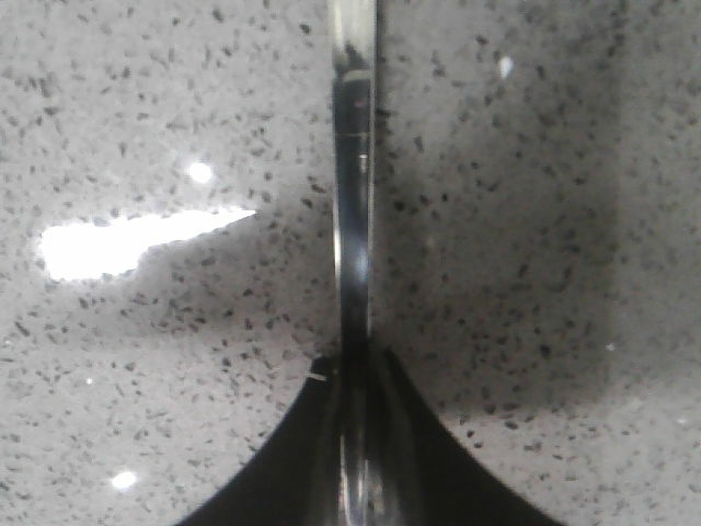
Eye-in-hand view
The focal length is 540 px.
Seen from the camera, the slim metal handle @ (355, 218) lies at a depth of 11 centimeters.
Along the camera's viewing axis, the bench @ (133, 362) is 12 centimeters out.
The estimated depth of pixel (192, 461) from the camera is 13 centimeters.
